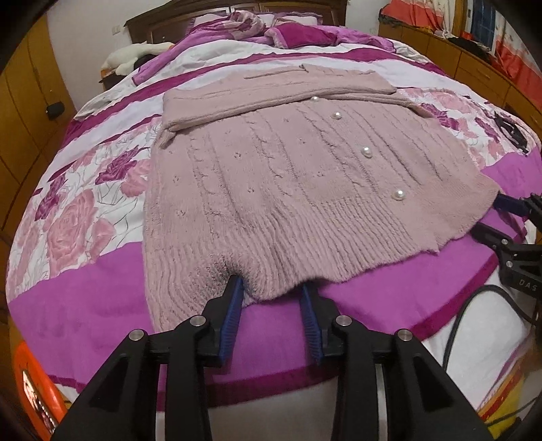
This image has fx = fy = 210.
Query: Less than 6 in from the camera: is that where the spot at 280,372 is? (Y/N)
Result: Y
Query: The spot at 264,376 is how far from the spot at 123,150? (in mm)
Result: 344 mm
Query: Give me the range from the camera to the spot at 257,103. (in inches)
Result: 10.0 in
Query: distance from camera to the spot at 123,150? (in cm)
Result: 25.2 cm
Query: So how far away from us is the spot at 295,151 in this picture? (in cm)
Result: 19.8 cm
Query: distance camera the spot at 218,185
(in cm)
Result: 17.9 cm
